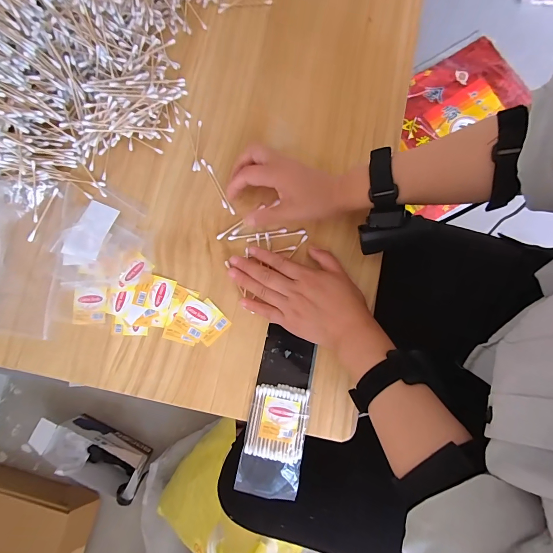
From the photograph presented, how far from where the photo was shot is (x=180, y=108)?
416mm

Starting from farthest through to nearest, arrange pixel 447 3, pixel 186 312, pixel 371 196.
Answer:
1. pixel 447 3
2. pixel 186 312
3. pixel 371 196

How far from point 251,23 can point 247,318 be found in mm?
410

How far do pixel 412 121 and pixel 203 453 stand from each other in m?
1.092

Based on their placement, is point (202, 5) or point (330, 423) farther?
point (202, 5)

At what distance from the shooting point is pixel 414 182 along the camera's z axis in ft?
1.021

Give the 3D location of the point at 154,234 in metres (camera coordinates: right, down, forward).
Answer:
(-0.149, -0.051, 0.392)

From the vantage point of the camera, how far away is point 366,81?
0.435 meters

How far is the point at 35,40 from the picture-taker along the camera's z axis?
345mm

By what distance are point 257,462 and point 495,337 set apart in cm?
28.1

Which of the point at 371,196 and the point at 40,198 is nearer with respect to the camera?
the point at 371,196

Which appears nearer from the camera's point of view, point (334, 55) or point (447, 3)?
point (334, 55)

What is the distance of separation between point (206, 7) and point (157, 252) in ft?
1.156

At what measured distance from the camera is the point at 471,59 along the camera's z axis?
1039 millimetres

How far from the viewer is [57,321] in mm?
376

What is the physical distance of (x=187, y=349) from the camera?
369mm

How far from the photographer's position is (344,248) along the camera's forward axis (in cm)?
39.2

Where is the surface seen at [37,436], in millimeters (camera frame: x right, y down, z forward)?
(-558, 373, 747)

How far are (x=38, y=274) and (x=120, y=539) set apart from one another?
0.875 meters

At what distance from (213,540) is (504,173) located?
62.8 centimetres

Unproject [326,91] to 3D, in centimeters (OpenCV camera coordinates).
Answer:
(6.8, -25.1, 43.6)

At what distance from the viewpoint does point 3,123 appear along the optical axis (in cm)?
35.6

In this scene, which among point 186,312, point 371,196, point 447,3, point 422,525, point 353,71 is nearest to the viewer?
point 422,525
